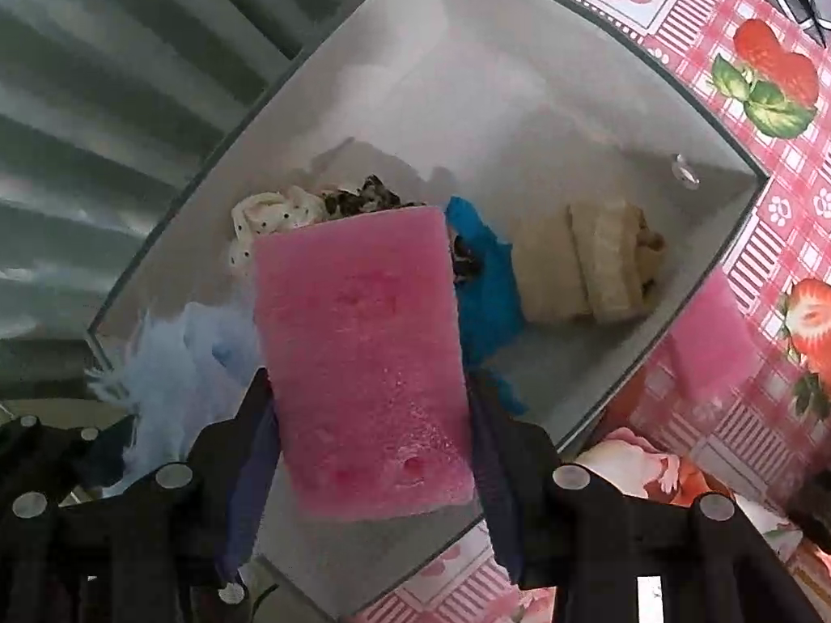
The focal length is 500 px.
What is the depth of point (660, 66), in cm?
17.7
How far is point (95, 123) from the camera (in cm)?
62.8
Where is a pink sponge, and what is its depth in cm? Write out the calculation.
Location: (358, 312)
Opposite edges: (271, 378), (459, 355)
Apparent size = √((459 - 271)² + (378 - 355)²) = 189 px
Real size ≈ 4.1 cm
Distance = focal length · real size / apparent size = 500 · 4.1 / 189 = 10.8 cm
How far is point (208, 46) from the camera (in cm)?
70.9
